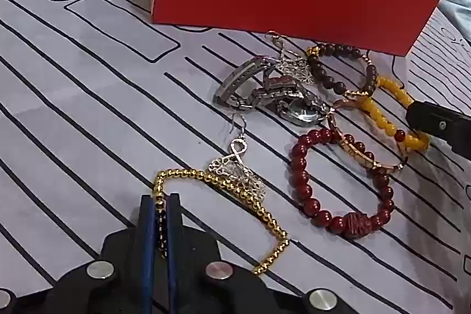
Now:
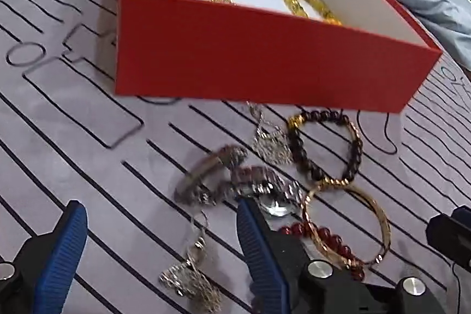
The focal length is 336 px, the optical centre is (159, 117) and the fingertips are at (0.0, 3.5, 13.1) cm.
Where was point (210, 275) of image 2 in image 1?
[253, 168]
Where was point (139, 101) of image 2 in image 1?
[175, 29]
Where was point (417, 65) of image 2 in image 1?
[417, 9]
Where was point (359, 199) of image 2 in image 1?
[374, 119]
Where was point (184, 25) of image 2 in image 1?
out of view
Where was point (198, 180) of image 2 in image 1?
[234, 86]
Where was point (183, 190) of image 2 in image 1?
[222, 94]
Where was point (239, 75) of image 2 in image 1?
[263, 7]
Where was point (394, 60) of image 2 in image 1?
[396, 3]
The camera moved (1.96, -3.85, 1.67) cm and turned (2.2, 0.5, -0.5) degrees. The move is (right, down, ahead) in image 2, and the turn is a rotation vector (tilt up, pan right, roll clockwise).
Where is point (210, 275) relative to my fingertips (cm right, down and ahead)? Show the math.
In image 1: (253, 168)
Lens distortion: too large to triangulate
Depth by eye ~ 13.2 cm
Right of the camera ~ 2.2 cm
Down from the camera ~ 6.8 cm
Offset = (right, down, depth) - fingertips = (2.2, 6.8, 13.2) - (0.0, 3.5, 13.1) = (2.2, 3.3, 0.1) cm
Would the fingertips close on that exact spot? no
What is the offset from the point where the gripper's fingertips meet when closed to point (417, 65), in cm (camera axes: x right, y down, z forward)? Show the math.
In image 1: (417, 9)
Lens distortion: too large to triangulate
Depth by eye ~ 18.3 cm
Right of the camera ~ 18.2 cm
Down from the camera ~ -3.6 cm
Offset = (right, down, depth) - fingertips = (18.2, -3.6, 18.3) - (0.0, 3.5, 13.1) = (18.2, -7.1, 5.2) cm
Would the fingertips close on that exact spot? no
